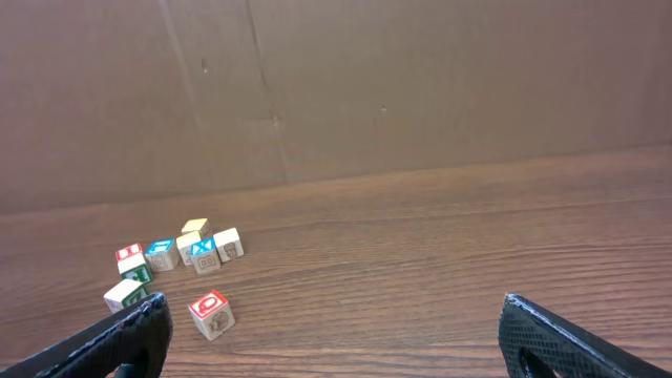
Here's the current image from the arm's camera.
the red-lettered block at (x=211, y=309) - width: 0.035 m
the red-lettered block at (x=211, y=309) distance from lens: 0.333 m
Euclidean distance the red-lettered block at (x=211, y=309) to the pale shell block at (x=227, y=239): 0.126 m
